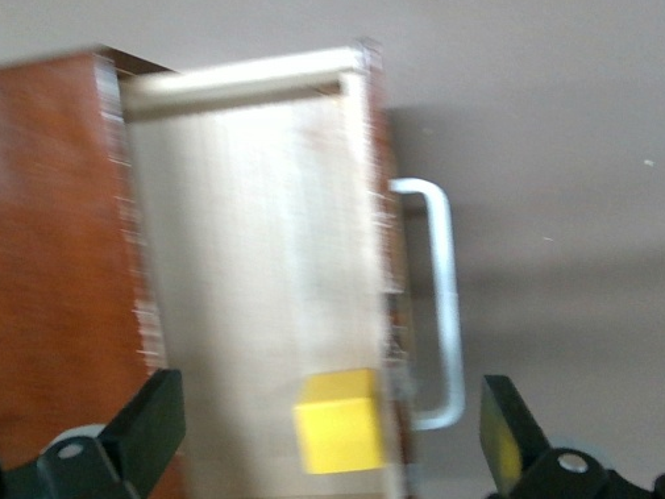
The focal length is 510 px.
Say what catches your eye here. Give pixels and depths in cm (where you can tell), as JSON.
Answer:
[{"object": "handle", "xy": [445, 304]}, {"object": "yellow block", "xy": [340, 421], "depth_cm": 30.5}, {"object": "drawer", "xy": [248, 252], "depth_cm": 34.1}]

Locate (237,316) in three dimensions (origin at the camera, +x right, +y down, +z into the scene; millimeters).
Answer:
(-65, 46, 351)

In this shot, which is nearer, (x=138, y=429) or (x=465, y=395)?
(x=138, y=429)

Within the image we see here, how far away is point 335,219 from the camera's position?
332mm

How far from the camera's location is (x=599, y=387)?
472 mm

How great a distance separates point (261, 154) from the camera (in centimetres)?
32.6

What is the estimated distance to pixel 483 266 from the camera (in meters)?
0.47

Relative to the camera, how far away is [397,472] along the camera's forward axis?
1.026 ft

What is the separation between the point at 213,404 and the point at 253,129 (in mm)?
196

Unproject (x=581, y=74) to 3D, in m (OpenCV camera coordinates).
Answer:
(0.207, -0.146, 0.424)

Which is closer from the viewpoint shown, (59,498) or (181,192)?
(59,498)

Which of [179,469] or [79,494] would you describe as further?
[179,469]

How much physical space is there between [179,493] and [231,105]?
24.3 cm

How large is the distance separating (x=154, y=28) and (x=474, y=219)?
343 mm

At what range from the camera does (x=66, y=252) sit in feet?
0.94

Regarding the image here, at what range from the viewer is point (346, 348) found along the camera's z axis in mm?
347

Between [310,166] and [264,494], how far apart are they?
244mm

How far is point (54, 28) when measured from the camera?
473 millimetres
